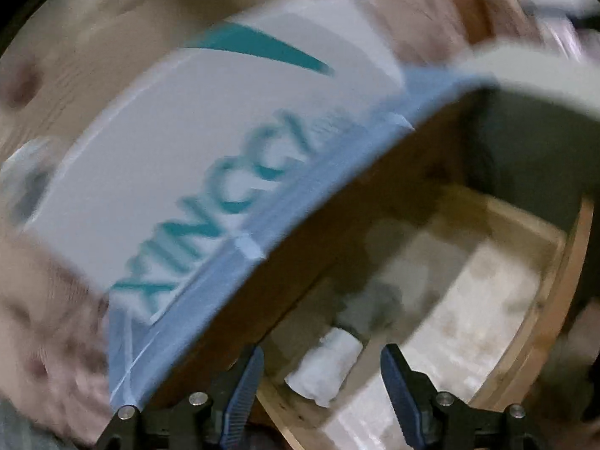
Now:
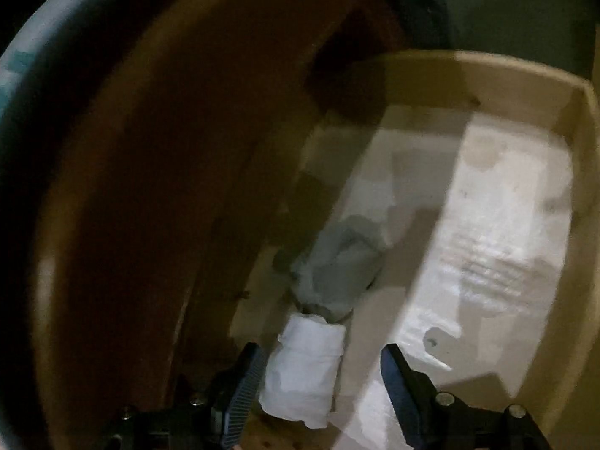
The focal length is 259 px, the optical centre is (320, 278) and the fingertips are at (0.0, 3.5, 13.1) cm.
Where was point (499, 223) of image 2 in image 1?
[475, 313]
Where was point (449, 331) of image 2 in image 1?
[430, 366]
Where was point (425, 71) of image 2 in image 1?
[464, 203]
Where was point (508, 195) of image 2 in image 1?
[487, 298]
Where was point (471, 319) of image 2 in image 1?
[443, 363]
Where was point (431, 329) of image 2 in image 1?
[416, 363]
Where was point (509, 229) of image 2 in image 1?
[480, 318]
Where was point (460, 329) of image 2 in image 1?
[436, 367]
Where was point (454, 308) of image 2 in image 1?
[436, 354]
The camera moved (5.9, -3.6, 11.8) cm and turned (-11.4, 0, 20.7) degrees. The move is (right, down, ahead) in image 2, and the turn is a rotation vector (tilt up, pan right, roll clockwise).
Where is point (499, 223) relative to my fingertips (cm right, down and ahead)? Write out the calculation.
Match in image 1: (475, 313)
Lens distortion: too large to triangulate
Estimated depth ≈ 14.1 cm
Right of the camera ≈ 12.0 cm
Down from the camera ≈ -3.6 cm
From the fingertips = (right, down, depth) − fingertips = (12.0, -3.6, 14.1) − (0.0, 3.5, 13.1) = (12.0, -7.1, 1.0) cm
Between the fingers? no
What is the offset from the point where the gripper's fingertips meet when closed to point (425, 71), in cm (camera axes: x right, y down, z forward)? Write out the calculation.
Match in image 1: (464, 203)
Lens distortion: too large to triangulate
Estimated depth ≈ 15.4 cm
Right of the camera ≈ 8.9 cm
Down from the camera ≈ -17.5 cm
From the fingertips = (right, down, depth) − fingertips = (8.9, -17.5, 15.4) − (0.0, 3.5, 13.1) = (8.9, -21.0, 2.3) cm
Between the fingers? no
